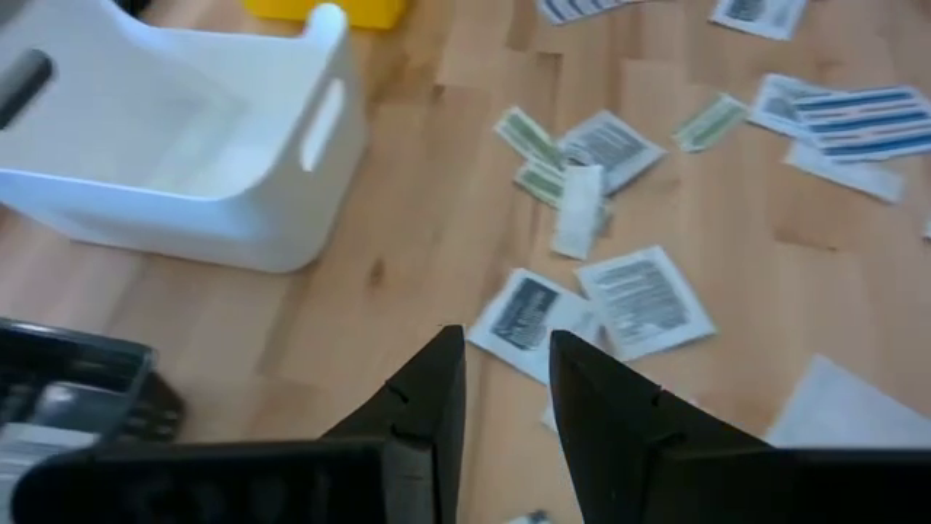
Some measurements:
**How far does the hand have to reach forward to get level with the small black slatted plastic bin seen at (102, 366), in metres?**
0.084 metres.

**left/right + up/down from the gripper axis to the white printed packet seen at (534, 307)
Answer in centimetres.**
Right 2.3 centimetres / down 5.0 centimetres.

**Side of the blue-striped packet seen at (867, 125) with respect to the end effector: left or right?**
Right.

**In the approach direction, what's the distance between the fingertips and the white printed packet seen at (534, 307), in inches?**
5.1 inches.

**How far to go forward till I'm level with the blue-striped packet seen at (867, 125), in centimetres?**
21.0 centimetres.

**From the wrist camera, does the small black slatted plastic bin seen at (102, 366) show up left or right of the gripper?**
Left.

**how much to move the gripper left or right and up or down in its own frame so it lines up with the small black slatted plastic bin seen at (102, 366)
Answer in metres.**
Left 0.175 metres / down 0.058 metres.

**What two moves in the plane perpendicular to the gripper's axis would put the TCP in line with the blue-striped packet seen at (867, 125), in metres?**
Right 0.239 metres / up 0.038 metres.

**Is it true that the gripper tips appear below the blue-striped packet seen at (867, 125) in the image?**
Yes.

